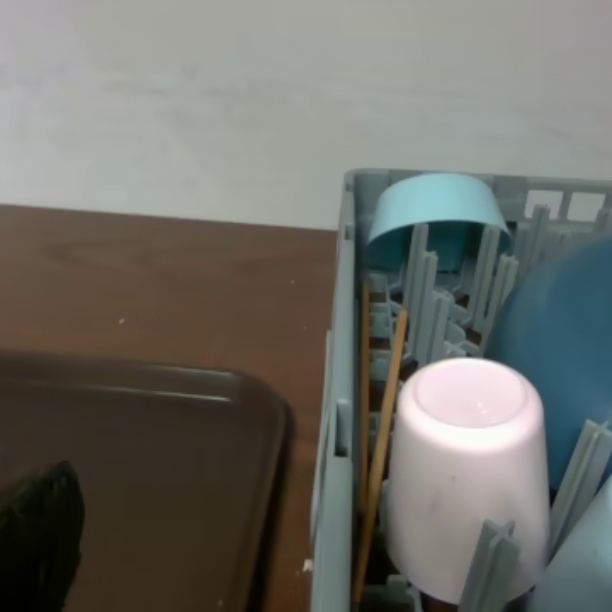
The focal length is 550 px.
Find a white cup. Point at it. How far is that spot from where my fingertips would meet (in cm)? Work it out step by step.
Where the fingertips would meet: pixel (335, 506), depth ≈ 9.5 cm
White cup: pixel (468, 447), depth ≈ 19.7 cm
Forward = object depth - fingertip depth = 19.7 - 9.5 = 10.2 cm
Right of the fingertips ≈ 4.7 cm
Down from the fingertips ≈ 1.7 cm
Distance = √(forward² + right² + down²) = √(10.2² + 4.7² + 1.7²) = 11.4 cm
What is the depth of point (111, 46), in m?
0.549
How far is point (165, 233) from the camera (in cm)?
59.3
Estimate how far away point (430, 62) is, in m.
0.525
